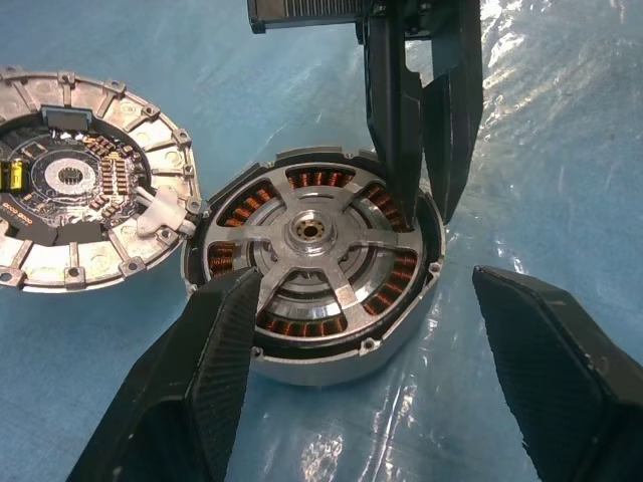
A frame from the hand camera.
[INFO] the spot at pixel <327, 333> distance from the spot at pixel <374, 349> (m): 0.016
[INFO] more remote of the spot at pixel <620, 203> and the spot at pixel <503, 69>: spot at pixel <503, 69>
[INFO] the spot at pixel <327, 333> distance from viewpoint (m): 0.127
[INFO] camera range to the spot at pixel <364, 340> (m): 0.125
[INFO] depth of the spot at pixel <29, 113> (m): 0.138
